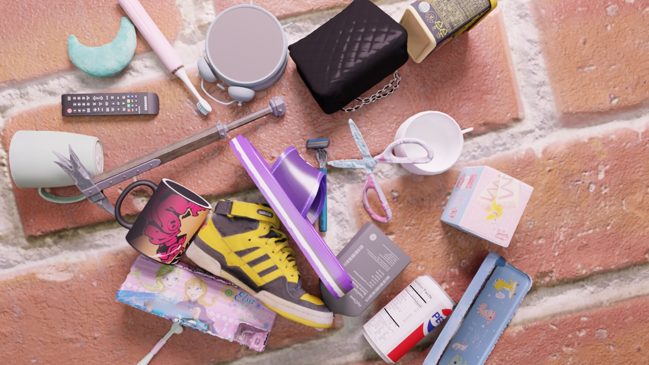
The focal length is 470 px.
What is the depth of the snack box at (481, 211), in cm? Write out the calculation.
Edge pixels: (453, 187), (521, 217)
Physical span ≈ 10.9 cm
Span in the image = sqrt((521 - 453)^2 + (217 - 187)^2) = 74 px
Distance = focal length * physical span / span in the image = 470 * 10.9 / 74 = 69.2 cm
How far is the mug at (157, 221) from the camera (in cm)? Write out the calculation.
Edge pixels: (121, 193), (192, 239)
Physical span ≈ 12.2 cm
Span in the image = sqrt((192 - 121)^2 + (239 - 193)^2) = 85 px
Distance = focal length * physical span / span in the image = 470 * 12.2 / 85 = 67.5 cm
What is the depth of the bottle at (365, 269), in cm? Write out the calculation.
Edge pixels: (390, 239), (327, 307)
Physical span ≈ 14.1 cm
Span in the image = sqrt((390 - 327)^2 + (307 - 239)^2) = 93 px
Distance = focal length * physical span / span in the image = 470 * 14.1 / 93 = 71.3 cm
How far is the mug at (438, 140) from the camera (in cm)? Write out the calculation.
Edge pixels: (396, 130), (472, 130)
Physical span ≈ 11.3 cm
Span in the image = 472 - 396 = 76 px
Distance = focal length * physical span / span in the image = 470 * 11.3 / 76 = 69.9 cm
